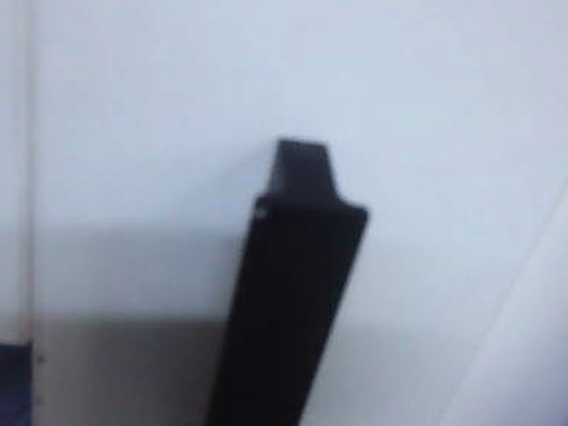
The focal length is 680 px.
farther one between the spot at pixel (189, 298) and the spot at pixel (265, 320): The spot at pixel (189, 298).
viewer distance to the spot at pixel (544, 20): 8.1 centimeters.
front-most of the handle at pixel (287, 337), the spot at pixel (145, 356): The handle at pixel (287, 337).
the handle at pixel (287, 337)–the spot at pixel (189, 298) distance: 2.5 centimeters.
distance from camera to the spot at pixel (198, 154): 9.2 centimeters.
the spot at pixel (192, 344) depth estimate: 10.9 centimeters.
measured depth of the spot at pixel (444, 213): 9.8 centimeters.
